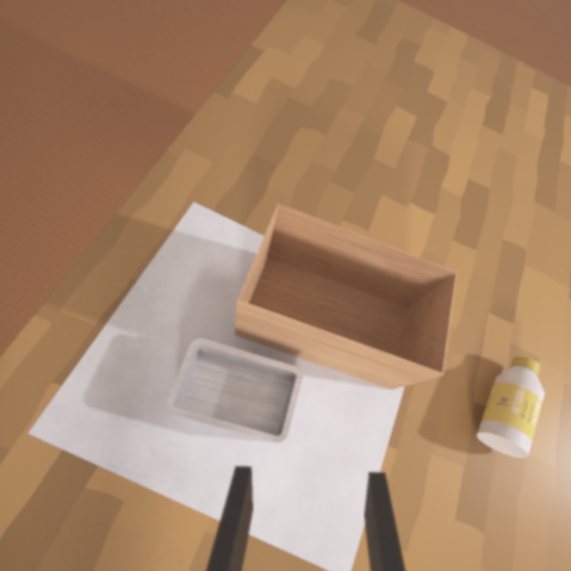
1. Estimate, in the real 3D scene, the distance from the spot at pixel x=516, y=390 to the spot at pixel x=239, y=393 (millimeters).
307 mm
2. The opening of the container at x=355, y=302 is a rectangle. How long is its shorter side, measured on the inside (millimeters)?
105 mm
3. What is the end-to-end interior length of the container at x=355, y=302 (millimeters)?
189 mm
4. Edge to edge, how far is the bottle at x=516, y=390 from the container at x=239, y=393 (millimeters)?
212 mm
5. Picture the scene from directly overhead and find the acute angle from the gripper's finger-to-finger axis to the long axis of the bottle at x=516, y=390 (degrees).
61°
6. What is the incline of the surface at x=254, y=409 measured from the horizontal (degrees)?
0°
